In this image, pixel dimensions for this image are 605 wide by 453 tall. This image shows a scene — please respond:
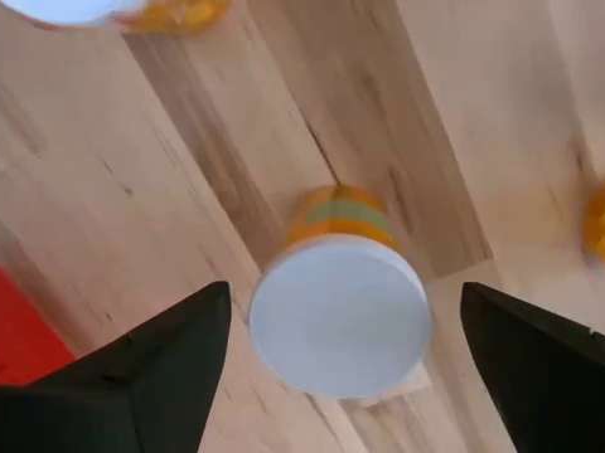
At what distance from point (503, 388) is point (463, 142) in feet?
0.297

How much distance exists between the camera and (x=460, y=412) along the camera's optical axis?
0.618 ft

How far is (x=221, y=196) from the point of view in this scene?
160 millimetres

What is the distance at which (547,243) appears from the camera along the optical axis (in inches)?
6.20

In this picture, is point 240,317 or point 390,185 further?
point 240,317

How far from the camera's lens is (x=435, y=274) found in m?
0.165

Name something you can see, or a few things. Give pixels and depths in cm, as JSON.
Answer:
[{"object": "round white cap", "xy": [340, 306], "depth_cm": 9.8}]

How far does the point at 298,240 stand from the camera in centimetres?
10.8

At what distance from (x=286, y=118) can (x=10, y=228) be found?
12.5 centimetres

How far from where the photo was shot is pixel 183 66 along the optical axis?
0.145 meters

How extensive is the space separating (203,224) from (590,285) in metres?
0.159

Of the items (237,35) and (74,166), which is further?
(74,166)

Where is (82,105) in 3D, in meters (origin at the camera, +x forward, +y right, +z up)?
(0.152, -0.081, 0.045)

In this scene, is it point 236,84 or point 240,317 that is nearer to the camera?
point 236,84

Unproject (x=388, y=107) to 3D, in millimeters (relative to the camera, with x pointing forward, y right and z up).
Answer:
(145, 31, 42)

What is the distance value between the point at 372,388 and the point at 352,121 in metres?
0.090

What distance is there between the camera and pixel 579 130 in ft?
0.467

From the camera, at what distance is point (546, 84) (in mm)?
138
